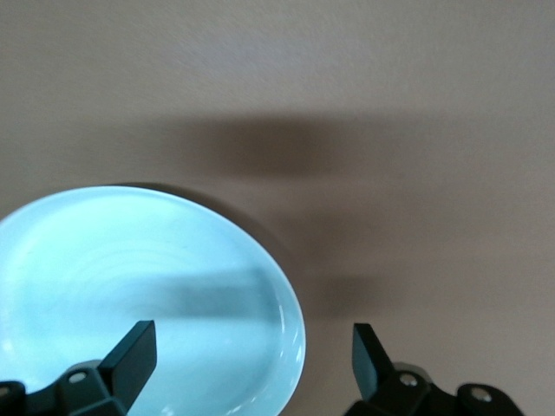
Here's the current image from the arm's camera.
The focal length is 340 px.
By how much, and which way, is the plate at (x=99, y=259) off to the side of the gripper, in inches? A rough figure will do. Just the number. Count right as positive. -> -4
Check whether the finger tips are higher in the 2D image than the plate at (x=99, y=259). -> no
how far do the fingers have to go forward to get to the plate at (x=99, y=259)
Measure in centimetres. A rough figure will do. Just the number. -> 3
